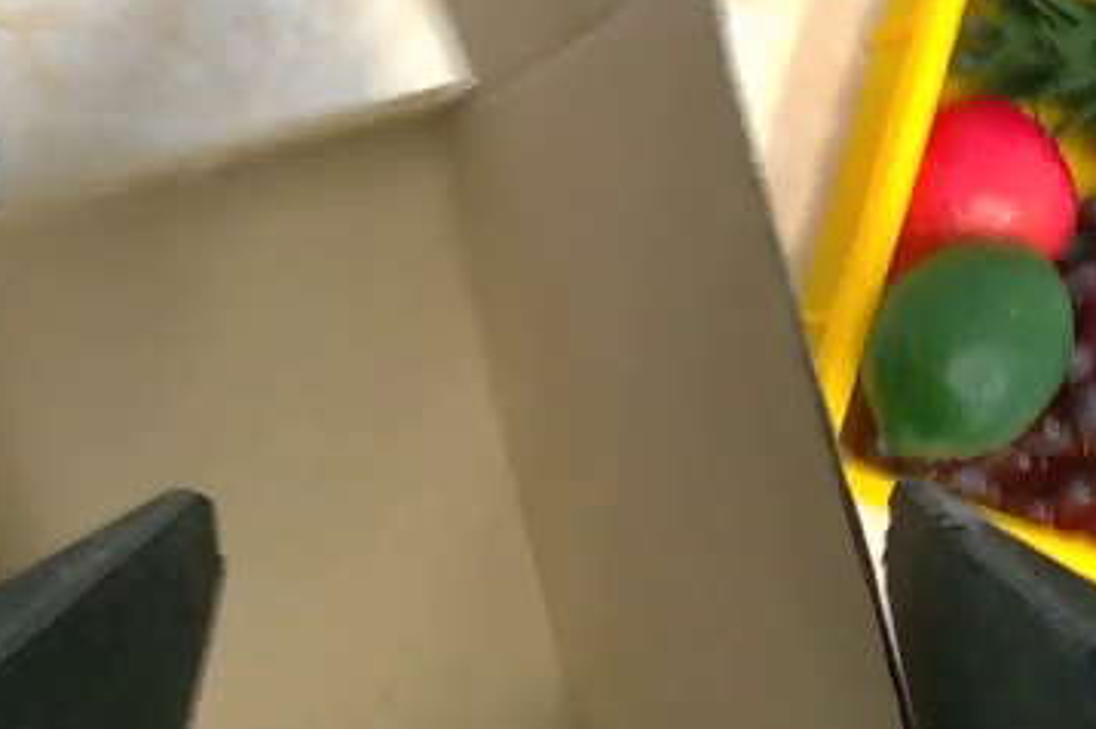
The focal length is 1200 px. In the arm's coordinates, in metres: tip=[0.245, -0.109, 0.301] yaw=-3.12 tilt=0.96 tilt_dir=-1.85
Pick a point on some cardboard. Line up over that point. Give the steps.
Cardboard: pixel (463, 344)
Where the gripper would land: (235, 437)
Error right in the picture ~ 0.078 m
Error up in the picture ~ 0.031 m
Picture right, in the arm's axes = (cos(yaw), sin(yaw)) = (cos(-3.12), sin(-3.12)) = (-1.000, -0.022)
Picture up, in the arm's axes = (-sin(yaw), cos(yaw)) = (0.022, -1.000)
Move = error right * picture right + error up * picture up = 0.078 * (-1.000, -0.022) + 0.031 * (0.022, -1.000) = (-0.077, -0.033) m
Target = tip + move = (0.245, -0.109) + (-0.077, -0.033) = (0.168, -0.142) m
Distance to move = sqrt((-0.077)**2 + (-0.033)**2) = 0.084 m
Already lined up (within 0.02 m)? 0.084 >= 0.02, so no
